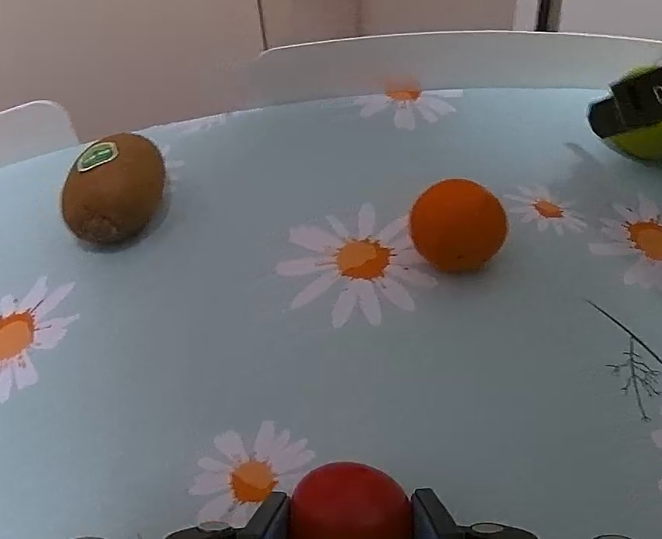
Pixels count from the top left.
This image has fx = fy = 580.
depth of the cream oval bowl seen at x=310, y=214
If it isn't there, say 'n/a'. n/a
Find the kiwi. Give the pixel, then the depth in cm. If it isn't there, say 'n/a'. x=113, y=186, 23.5cm
Locate the small red fruit with one point. If it isn't there, say 'n/a'. x=350, y=511
